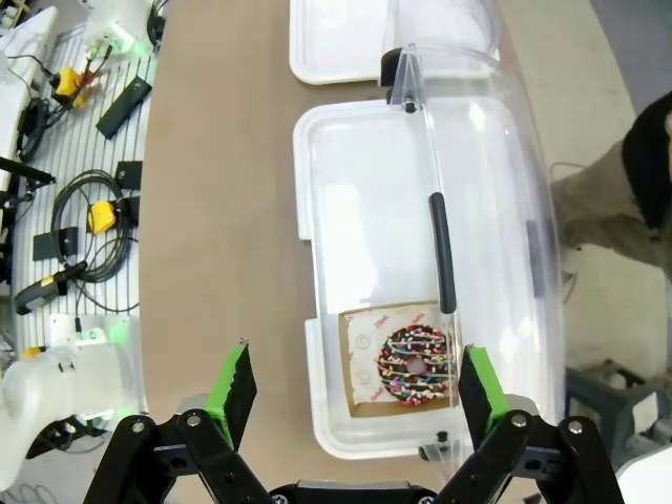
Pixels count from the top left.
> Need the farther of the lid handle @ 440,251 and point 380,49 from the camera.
point 380,49
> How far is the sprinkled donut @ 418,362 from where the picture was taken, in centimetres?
42.4 centimetres
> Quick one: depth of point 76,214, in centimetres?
68.8 centimetres
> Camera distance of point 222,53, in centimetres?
54.1 centimetres
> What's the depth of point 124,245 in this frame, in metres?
0.657 metres
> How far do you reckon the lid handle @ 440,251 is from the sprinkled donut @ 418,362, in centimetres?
19.0 centimetres
